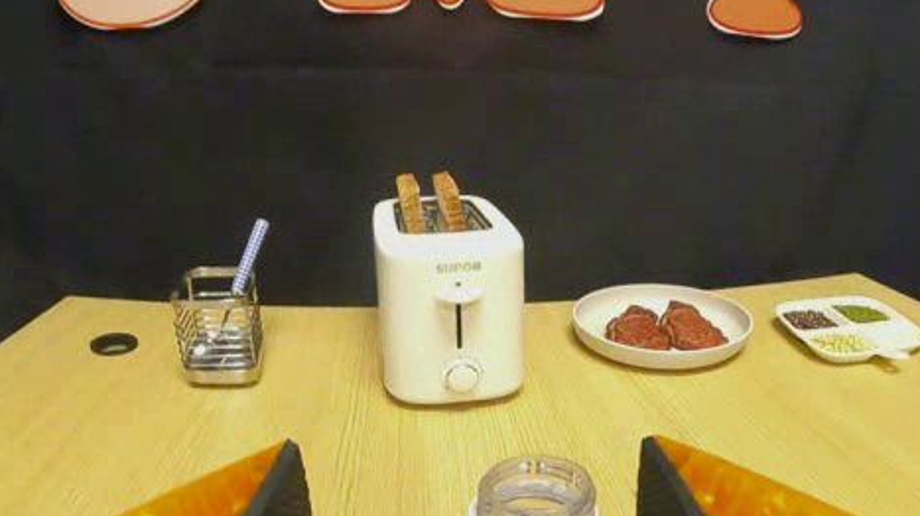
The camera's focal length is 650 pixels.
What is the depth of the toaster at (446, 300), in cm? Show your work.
Physical span ≈ 11.6 cm
Edge pixels: (377, 304), (522, 296)
Span in the image = √((522 - 377)² + (304 - 296)²) = 145 px
Depth = focal length × physical span / span in the image = 650 × 11.6 / 145 = 52.0 cm
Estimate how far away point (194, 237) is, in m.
0.74
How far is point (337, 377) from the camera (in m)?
0.55
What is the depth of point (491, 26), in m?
0.74
